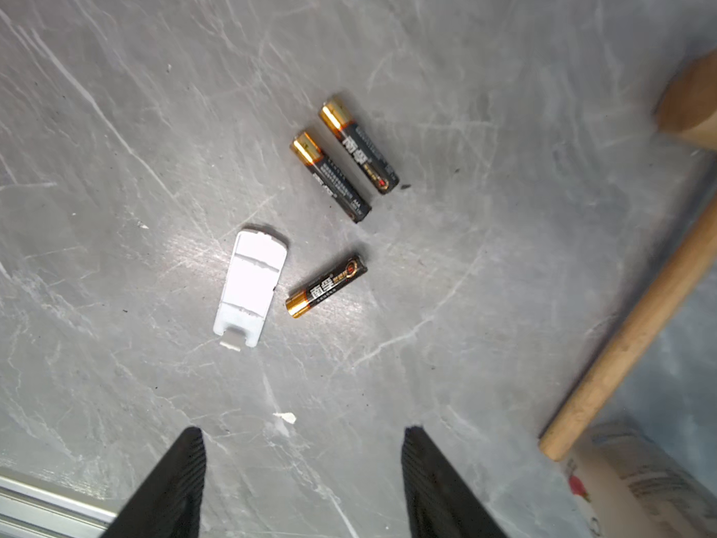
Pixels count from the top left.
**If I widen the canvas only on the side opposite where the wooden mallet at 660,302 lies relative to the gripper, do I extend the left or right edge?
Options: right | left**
left

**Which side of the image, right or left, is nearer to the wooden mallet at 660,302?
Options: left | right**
right

